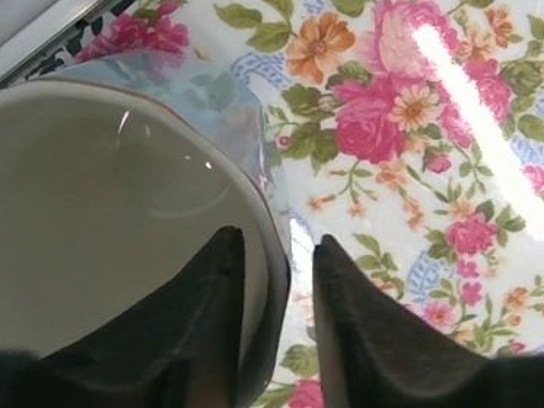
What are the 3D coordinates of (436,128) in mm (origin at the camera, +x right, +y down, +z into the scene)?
(59, -27, 223)

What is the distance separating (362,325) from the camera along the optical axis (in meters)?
0.090

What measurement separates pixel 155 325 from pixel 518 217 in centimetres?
18.1

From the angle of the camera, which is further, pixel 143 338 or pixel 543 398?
pixel 143 338

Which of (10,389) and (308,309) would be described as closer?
(10,389)

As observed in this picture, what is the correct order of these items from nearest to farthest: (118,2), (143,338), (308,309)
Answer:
(143,338) → (118,2) → (308,309)

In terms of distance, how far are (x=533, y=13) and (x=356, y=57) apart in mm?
62

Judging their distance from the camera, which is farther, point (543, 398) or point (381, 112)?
point (381, 112)

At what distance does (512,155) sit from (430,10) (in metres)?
0.061

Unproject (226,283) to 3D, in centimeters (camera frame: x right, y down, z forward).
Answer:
(-0.8, 1.4, 11.4)

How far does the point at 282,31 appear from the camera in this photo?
0.214 metres

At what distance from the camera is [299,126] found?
0.738 feet

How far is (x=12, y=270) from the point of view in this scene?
0.152 metres

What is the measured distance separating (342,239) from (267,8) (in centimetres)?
8.9

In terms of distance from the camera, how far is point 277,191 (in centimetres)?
23.4

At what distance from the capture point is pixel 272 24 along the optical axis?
21.3 centimetres

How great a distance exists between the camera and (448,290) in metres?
0.246

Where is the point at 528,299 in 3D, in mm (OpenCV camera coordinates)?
(100, 37, 246)

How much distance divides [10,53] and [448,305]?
19.4 centimetres

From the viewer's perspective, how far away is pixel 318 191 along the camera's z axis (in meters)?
0.233

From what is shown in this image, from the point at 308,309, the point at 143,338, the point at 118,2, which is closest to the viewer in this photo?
the point at 143,338

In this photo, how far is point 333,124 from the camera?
0.736 ft

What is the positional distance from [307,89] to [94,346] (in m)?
0.154
